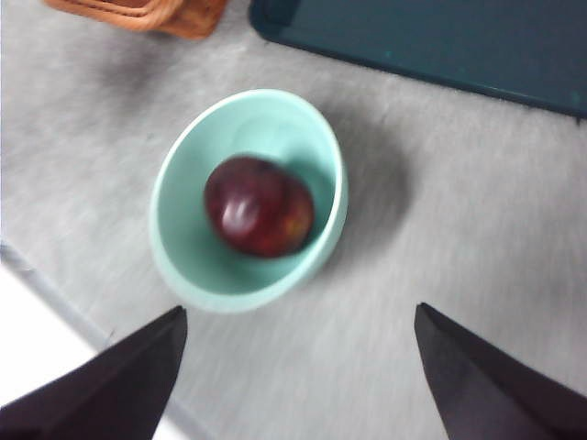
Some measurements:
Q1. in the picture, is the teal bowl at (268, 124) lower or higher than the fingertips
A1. Higher.

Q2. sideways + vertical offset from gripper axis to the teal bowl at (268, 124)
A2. Left 2 cm, up 3 cm.

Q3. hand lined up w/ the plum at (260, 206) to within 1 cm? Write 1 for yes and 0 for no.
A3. 0

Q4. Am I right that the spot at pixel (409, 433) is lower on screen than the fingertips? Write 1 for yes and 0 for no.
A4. 1.

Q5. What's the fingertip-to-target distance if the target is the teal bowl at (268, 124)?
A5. 17 cm.

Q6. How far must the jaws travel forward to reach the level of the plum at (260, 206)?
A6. 10 cm.

